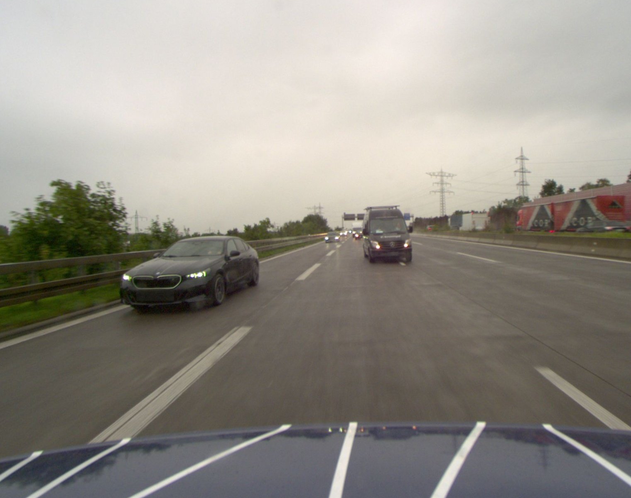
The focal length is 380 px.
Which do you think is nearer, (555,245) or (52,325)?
(52,325)

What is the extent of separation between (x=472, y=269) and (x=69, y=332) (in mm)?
11880

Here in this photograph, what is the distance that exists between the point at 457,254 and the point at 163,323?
54.6 feet

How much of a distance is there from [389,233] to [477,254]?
5195 millimetres

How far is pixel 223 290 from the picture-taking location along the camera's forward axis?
875cm

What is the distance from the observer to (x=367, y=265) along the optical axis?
662 inches

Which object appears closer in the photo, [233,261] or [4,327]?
[4,327]

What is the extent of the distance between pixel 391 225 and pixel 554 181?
2716 inches

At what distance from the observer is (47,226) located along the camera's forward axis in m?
14.9

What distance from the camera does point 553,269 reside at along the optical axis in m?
12.6

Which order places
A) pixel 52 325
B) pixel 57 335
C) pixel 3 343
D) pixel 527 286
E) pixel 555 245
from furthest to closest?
1. pixel 555 245
2. pixel 527 286
3. pixel 52 325
4. pixel 57 335
5. pixel 3 343

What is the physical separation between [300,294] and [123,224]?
36.9 feet

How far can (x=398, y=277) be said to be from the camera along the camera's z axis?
12268 millimetres

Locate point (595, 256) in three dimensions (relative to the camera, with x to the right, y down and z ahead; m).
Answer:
(12.51, 0.33, 15.56)

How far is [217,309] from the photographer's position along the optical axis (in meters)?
8.40

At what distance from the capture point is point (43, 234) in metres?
14.7

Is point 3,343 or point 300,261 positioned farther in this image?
point 300,261

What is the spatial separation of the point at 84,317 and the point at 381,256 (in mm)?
13247

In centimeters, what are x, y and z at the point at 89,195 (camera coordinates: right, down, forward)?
(-955, -236, 1734)

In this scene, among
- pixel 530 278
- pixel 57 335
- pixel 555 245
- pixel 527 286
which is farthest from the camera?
pixel 555 245

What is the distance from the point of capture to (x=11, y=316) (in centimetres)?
783

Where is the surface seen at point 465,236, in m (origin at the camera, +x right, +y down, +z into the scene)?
(15.08, -1.26, 35.91)

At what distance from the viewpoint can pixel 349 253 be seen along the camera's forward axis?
2510cm
